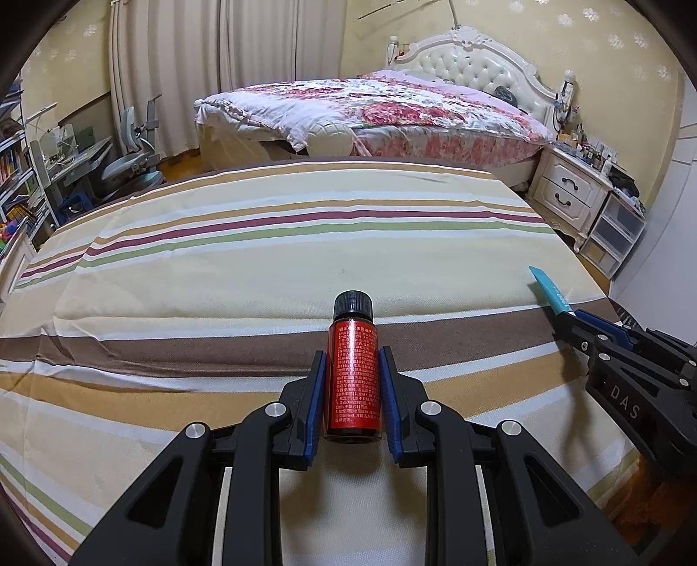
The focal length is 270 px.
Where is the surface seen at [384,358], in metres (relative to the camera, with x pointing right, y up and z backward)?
(0.013, -0.026, -0.105)

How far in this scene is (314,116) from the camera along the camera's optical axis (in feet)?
1.58

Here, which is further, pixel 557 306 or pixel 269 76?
pixel 269 76

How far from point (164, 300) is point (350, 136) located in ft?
1.47

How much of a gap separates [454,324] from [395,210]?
0.415 ft

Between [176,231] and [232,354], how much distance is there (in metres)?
0.15

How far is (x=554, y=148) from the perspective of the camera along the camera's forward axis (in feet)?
3.71

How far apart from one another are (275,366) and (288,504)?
7.0cm

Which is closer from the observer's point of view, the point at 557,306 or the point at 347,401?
the point at 347,401

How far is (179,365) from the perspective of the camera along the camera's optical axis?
0.408 feet

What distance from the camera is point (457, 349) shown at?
0.462ft

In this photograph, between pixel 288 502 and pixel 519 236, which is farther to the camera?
pixel 519 236

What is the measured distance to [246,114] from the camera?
65.9 cm

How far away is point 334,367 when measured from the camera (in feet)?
0.34

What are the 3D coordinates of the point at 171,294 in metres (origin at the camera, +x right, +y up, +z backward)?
(-0.127, -0.002, -0.157)

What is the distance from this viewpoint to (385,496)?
8.9 centimetres

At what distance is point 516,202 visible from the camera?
0.27 m

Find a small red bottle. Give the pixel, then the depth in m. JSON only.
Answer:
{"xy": [353, 383], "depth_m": 0.096}
